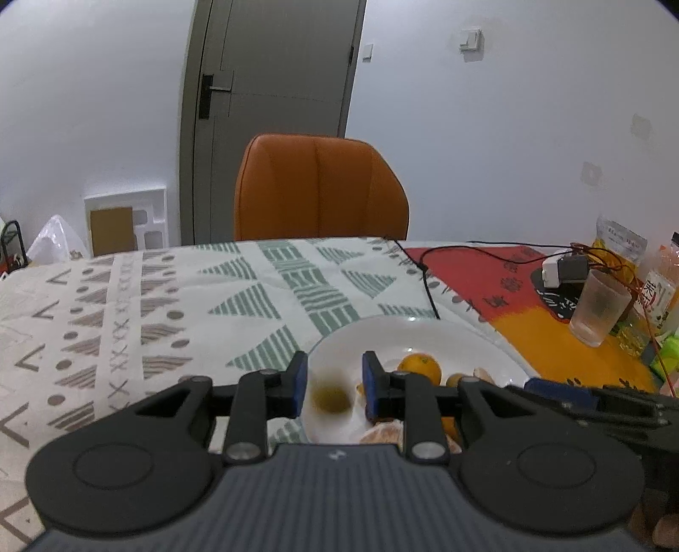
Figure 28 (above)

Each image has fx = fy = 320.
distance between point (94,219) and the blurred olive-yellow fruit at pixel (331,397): 1.585 m
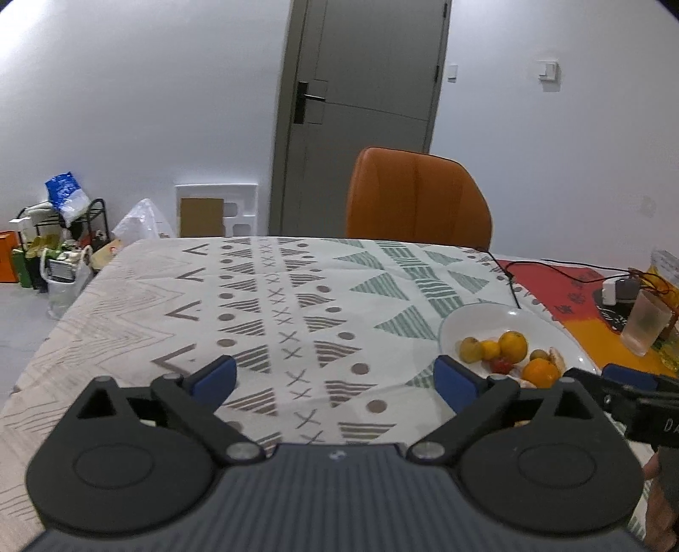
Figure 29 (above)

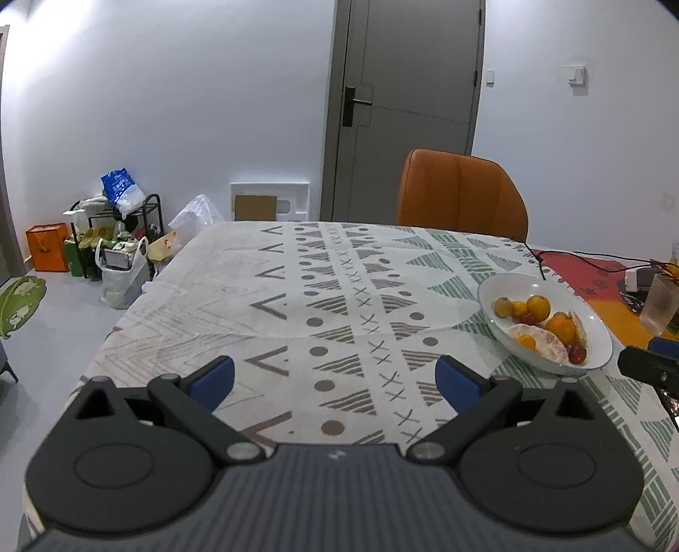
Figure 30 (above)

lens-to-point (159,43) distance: 1.170 m
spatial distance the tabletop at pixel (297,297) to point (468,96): 1.802 m
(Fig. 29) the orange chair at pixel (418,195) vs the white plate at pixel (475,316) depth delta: 0.501 m
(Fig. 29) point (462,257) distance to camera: 0.578 m
